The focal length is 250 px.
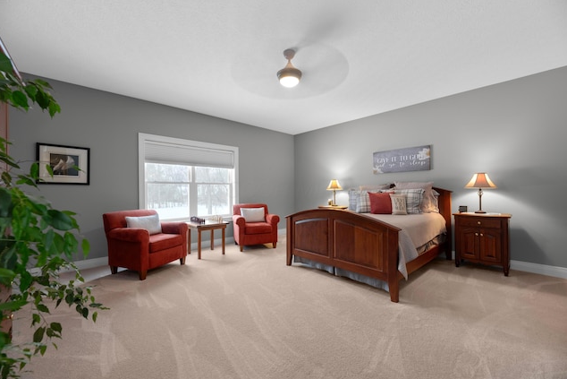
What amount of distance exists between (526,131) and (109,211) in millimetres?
6007

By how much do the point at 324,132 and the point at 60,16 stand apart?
4692mm

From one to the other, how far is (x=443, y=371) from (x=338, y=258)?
1554mm

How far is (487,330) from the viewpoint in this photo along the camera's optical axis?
1981 millimetres

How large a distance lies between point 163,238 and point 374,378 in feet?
9.41

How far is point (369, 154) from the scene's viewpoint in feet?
16.6

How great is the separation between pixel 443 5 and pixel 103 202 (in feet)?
15.3

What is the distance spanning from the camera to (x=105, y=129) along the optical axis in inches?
148

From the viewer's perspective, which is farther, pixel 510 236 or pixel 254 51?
pixel 510 236

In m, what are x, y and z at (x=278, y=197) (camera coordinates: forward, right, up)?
(6.17, -0.12, -0.20)

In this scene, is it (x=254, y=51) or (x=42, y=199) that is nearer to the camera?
(x=42, y=199)

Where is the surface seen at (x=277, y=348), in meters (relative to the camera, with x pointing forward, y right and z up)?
(1.78, -0.04, -1.13)

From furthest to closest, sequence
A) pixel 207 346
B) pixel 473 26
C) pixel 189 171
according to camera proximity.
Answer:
pixel 189 171 → pixel 473 26 → pixel 207 346

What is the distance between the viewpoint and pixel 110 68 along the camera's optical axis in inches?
120

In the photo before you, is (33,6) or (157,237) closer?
(33,6)

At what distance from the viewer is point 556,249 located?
124 inches

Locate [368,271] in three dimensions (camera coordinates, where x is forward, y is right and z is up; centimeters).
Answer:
(272, 93, -88)

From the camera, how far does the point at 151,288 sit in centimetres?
281

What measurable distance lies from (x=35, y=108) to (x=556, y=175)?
6650 mm

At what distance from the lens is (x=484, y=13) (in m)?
2.17

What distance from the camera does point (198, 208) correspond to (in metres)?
4.87

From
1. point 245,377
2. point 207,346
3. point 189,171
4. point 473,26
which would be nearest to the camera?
point 245,377

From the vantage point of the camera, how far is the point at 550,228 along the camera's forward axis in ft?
10.5
